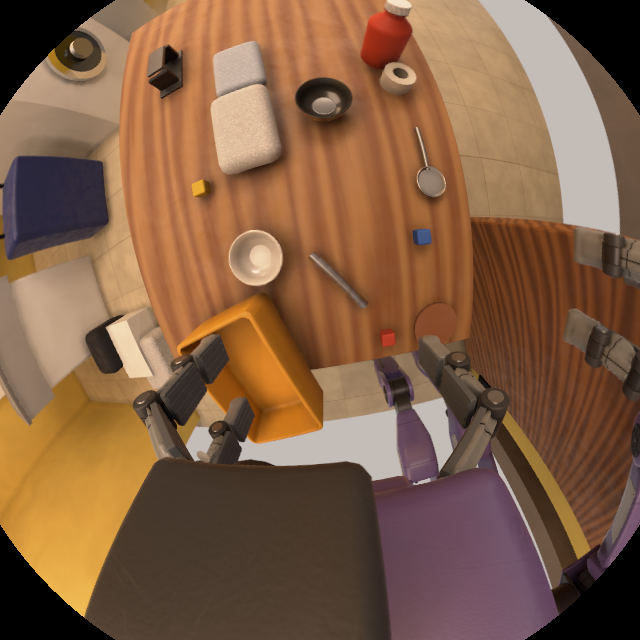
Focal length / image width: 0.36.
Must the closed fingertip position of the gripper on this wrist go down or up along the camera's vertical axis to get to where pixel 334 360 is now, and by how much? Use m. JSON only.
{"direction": "down", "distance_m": 0.038}

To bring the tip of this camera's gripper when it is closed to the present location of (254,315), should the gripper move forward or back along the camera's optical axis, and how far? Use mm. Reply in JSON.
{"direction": "forward", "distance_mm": 114}

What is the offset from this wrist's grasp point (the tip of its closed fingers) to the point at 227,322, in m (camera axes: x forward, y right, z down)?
(0.113, -0.116, -0.029)

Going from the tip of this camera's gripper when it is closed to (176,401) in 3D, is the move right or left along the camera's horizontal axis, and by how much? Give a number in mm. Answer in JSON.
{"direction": "left", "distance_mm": 71}

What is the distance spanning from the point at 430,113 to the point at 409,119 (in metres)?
0.043

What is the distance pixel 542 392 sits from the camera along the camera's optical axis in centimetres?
47.6

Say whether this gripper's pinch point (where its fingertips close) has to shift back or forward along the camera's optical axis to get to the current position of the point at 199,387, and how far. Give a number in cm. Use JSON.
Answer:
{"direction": "back", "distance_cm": 4.2}

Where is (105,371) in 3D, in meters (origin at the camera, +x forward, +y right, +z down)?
(0.955, -1.335, 0.321)

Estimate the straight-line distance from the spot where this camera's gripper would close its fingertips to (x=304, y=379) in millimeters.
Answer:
200

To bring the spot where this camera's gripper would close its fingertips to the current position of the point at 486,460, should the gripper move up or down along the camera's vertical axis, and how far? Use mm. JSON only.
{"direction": "down", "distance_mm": 387}

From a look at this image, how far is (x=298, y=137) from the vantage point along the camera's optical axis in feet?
0.821

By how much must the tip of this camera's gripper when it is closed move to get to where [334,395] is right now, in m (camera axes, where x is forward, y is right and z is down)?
(1.178, 0.084, 0.424)

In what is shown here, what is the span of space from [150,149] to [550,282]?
0.844 metres

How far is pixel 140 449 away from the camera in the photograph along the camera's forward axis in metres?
1.002

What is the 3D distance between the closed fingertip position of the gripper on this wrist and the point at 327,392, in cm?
123.6

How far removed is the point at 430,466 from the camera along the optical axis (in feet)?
1.588

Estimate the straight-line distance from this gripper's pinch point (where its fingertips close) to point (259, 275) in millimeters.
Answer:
213

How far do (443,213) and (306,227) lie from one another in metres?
0.209

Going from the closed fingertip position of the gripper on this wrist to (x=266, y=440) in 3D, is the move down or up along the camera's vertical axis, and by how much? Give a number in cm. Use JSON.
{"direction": "down", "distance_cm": 17.6}

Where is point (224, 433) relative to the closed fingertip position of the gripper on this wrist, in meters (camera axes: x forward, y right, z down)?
(-0.022, -0.066, 0.043)
